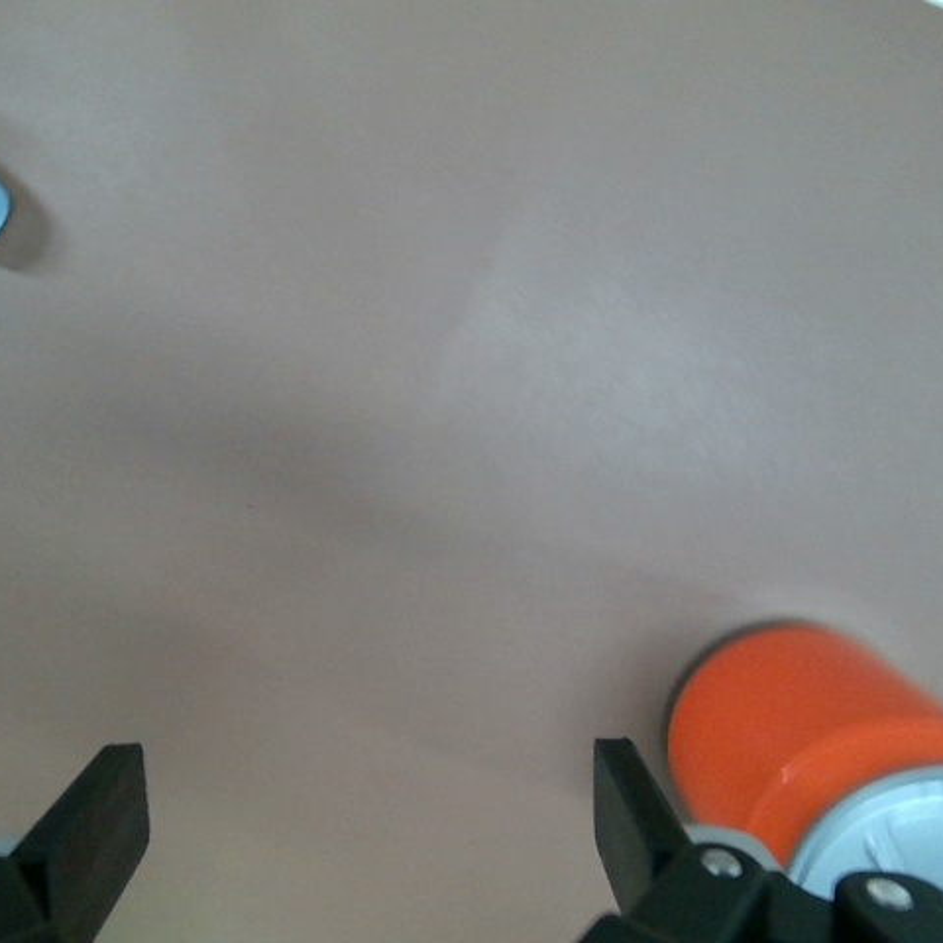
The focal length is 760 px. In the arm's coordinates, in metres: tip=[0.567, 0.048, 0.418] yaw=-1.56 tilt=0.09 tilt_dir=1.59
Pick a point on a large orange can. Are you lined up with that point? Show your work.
Large orange can: at (790, 718)
Going straight down, the gripper lands at: (454, 487)
Gap right in the image ≈ 0.208 m
Gap up in the image ≈ -0.122 m
Image right, in the arm's axes = (cos(yaw), sin(yaw)) = (cos(-1.56), sin(-1.56)) = (0.011, -1.000)
Image up, in the arm's axes = (-sin(yaw), cos(yaw)) = (1.000, 0.011)
Move = gap right × image right + gap up × image up = 0.208 × (0.011, -1.000) + (-0.122) × (1.000, 0.011) = (-0.120, -0.209) m
New position = tip + move = (0.567, 0.048) + (-0.120, -0.209) = (0.447, -0.161) m
Distance to move = √((-0.120)² + (-0.209)²) = 0.241 m
Lined up (within 0.02 m)? 0.241 ≥ 0.02, so no
